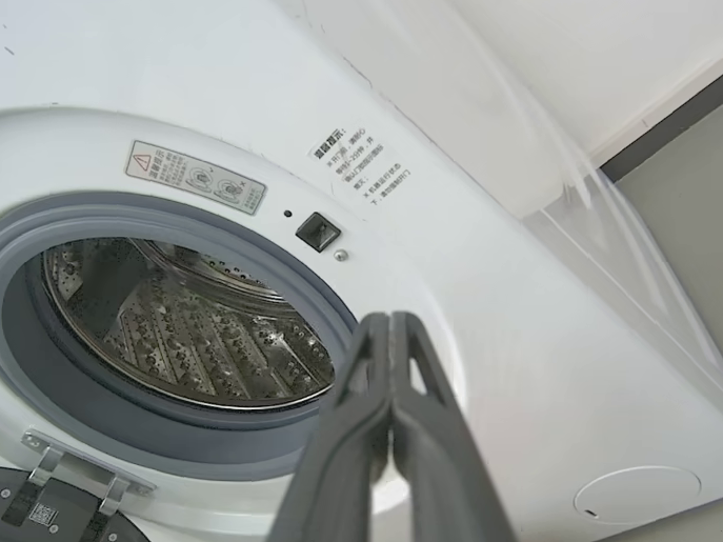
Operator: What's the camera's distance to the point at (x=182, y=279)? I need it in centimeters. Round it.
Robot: 84 cm.
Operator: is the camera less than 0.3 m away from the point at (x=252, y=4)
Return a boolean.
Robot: True
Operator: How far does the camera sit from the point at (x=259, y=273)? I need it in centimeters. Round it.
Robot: 36 cm.
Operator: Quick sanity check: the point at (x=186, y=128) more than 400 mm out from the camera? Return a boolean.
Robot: False
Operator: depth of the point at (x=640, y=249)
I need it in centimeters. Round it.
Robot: 59 cm.
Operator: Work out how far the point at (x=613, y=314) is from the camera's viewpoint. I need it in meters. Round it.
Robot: 0.33 m.
